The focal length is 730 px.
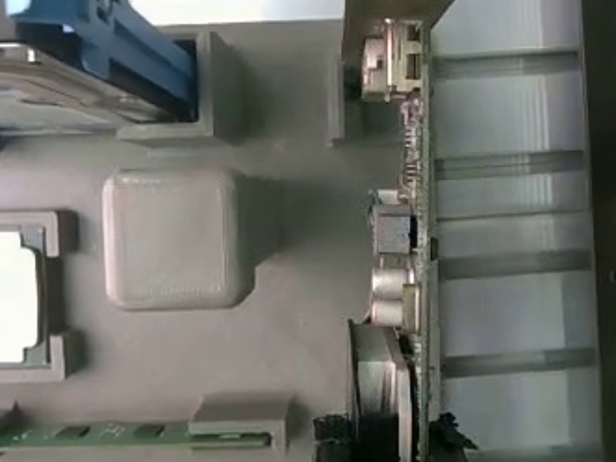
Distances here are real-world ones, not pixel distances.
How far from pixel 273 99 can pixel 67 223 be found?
0.095m

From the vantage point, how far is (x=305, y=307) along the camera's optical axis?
29.2 cm

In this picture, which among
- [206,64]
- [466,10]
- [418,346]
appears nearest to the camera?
[418,346]

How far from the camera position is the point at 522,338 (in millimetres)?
291

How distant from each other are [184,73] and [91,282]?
0.099m

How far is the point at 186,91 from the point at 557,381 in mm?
183

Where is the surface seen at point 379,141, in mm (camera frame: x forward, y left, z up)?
(285, -28, 35)

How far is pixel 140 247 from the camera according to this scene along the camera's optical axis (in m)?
0.151

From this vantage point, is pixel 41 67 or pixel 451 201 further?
pixel 451 201

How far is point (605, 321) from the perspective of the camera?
0.273 metres

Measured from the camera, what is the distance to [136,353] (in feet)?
0.971

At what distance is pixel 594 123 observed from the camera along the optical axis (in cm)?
26.8

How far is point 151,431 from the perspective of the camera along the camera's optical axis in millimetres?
284

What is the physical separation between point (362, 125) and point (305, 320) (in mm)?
80

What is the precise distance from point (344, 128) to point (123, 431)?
0.473 ft

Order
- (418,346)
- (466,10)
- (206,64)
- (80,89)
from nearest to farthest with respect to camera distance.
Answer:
(418,346) → (80,89) → (206,64) → (466,10)

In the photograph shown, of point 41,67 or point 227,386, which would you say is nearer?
point 41,67

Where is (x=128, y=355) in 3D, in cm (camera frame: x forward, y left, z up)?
(29.6, 7.1, -4.9)

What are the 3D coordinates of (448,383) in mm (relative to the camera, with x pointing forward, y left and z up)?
(295, -57, -62)

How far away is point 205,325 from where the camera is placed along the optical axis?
0.294 m

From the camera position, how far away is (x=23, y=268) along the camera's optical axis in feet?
0.922

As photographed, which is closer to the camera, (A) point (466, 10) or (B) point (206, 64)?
(B) point (206, 64)

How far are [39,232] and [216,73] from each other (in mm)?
93
